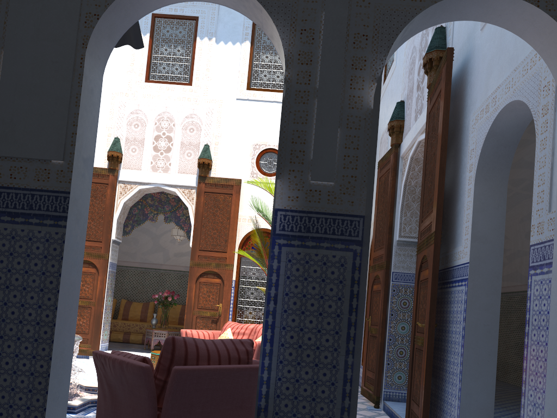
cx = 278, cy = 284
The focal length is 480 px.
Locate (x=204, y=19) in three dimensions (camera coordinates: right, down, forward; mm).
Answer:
(-1012, -3609, 6492)

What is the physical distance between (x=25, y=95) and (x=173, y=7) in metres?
5.76

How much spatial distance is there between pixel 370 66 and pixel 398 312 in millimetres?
3074

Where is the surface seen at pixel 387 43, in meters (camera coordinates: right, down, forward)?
(0.38, -0.85, 1.68)

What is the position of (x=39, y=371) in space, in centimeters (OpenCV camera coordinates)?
(-82, 30, 164)

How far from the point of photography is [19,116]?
1.68m

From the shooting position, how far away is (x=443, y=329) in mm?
2908

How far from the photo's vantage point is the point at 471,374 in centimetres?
255

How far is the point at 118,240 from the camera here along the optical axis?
6.47m

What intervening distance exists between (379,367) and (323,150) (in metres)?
3.14

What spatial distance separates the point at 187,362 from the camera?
90.5 inches

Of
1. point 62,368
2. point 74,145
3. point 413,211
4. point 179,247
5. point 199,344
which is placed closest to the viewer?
point 62,368

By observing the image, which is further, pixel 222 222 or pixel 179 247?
pixel 179 247

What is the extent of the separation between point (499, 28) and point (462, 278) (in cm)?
131

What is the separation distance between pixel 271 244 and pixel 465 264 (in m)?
1.49

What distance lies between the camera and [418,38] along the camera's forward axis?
4.27 m

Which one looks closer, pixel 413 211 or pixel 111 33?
pixel 111 33

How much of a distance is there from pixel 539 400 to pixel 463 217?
1276mm

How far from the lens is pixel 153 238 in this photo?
28.5 feet

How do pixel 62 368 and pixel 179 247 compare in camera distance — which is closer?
pixel 62 368

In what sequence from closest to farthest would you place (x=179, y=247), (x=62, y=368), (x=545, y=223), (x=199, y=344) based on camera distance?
(x=62, y=368), (x=545, y=223), (x=199, y=344), (x=179, y=247)

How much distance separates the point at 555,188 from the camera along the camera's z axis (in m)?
1.79

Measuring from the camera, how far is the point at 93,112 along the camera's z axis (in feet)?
5.37
